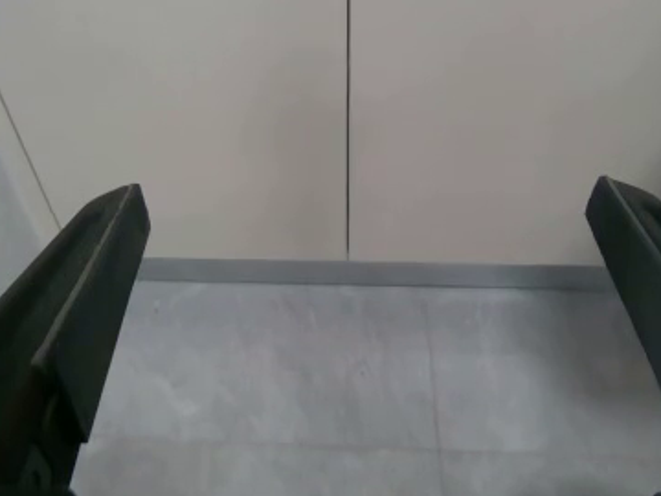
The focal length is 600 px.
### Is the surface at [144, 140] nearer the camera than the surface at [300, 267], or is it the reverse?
the surface at [144, 140]

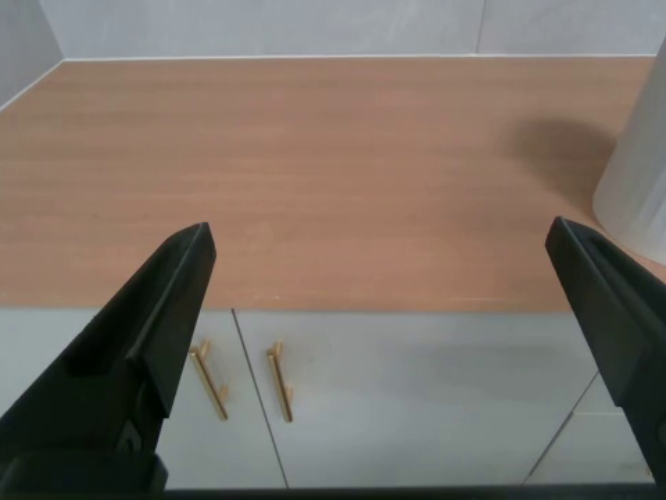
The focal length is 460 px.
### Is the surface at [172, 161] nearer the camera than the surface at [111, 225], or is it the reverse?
the surface at [111, 225]

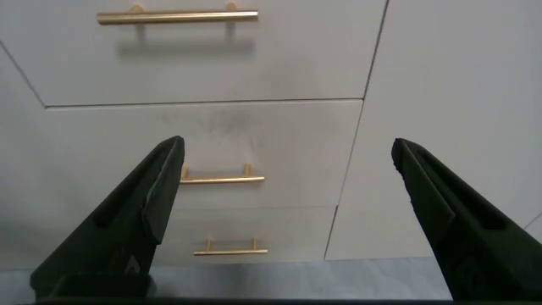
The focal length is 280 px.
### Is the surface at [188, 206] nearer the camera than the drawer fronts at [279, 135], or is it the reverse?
the drawer fronts at [279, 135]

